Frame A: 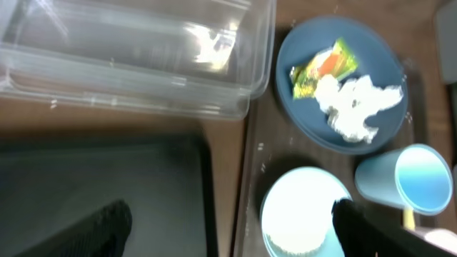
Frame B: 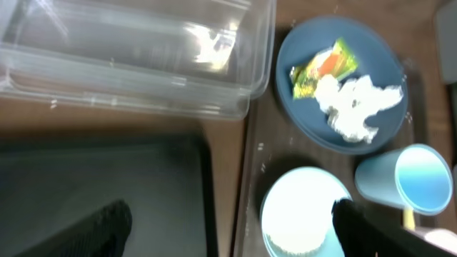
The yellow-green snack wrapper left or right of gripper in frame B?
right
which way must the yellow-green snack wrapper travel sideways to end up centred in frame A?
left
